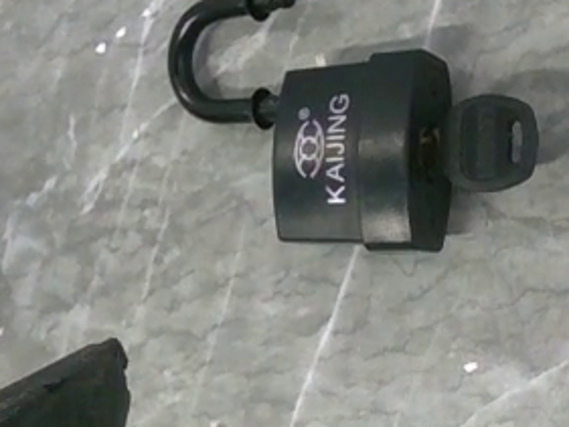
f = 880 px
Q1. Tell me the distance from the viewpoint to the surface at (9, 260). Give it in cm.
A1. Approximately 36.3 cm.

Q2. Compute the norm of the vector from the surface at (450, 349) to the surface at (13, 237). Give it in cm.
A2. Approximately 18.7 cm.

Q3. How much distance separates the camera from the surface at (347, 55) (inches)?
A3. Approximately 11.1 in.

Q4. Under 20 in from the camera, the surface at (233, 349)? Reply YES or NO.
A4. YES.

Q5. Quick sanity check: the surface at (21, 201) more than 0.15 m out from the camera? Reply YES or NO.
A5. YES.

